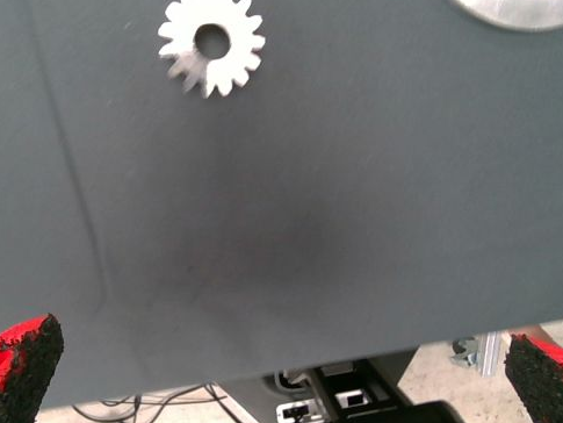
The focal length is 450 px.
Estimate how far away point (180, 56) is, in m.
0.18
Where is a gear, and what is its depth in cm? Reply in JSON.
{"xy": [202, 8], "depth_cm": 17.2}
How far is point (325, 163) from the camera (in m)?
0.23
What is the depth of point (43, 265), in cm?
23.1
